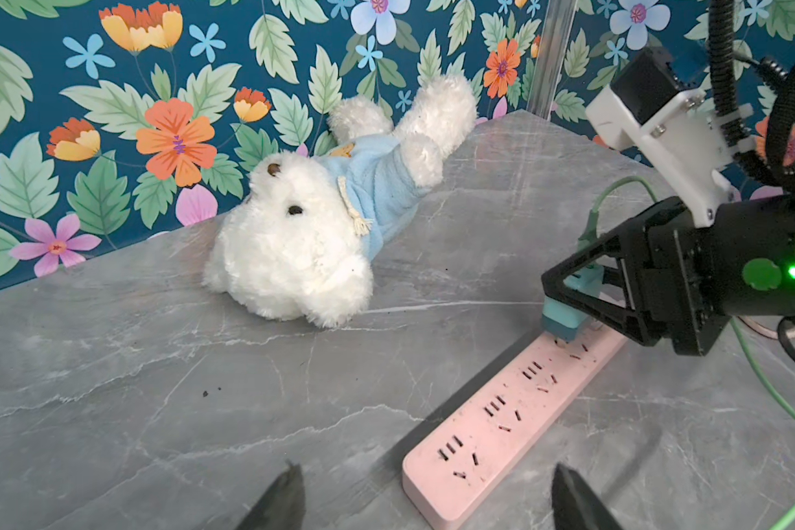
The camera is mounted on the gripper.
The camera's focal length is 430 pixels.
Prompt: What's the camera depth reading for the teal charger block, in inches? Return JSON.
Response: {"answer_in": 12.1}

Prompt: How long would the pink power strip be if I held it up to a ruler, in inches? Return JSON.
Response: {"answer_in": 6.1}

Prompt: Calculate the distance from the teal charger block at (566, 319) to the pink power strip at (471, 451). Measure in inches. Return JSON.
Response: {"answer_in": 4.2}

